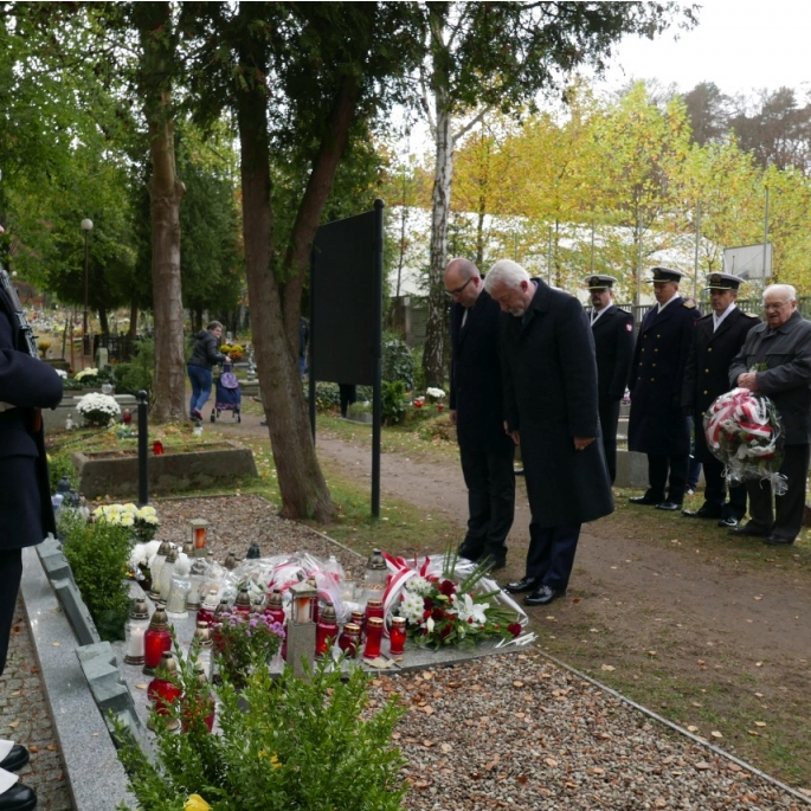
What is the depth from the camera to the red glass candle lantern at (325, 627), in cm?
469.9
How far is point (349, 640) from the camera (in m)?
4.707
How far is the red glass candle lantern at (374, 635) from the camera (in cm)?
474.2
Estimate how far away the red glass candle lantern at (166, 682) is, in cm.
357.2
